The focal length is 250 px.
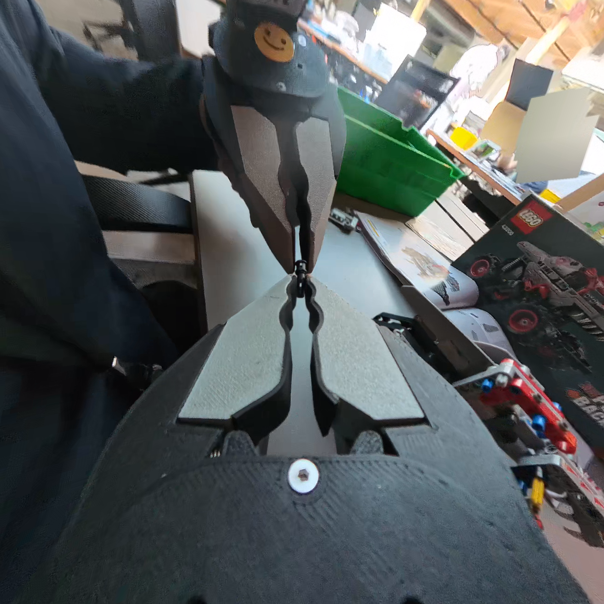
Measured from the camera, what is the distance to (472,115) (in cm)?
380.8

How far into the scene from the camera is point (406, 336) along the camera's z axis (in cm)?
16.8

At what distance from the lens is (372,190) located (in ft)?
1.446

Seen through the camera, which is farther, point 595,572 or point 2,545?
point 595,572

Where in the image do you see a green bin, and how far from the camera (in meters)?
(385, 157), 0.389 meters

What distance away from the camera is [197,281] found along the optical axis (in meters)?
0.221

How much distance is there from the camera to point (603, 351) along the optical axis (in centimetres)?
26.4

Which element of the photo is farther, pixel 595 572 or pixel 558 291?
pixel 558 291

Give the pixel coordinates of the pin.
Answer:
(300, 273)

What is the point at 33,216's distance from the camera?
0.130 m

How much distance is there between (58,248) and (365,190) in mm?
418

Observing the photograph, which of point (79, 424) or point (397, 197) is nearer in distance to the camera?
point (79, 424)

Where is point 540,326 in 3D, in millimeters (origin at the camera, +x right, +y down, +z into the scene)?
(288, 30, 306)

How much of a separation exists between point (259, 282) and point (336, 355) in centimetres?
16.5

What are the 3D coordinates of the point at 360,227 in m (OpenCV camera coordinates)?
(0.089, -0.111, 0.381)

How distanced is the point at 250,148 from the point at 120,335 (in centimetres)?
15.2

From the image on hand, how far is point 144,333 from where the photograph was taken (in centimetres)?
20.6

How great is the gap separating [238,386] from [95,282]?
0.159 metres

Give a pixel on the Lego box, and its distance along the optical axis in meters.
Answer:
(539, 277), 0.305 meters

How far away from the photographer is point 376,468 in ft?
0.167
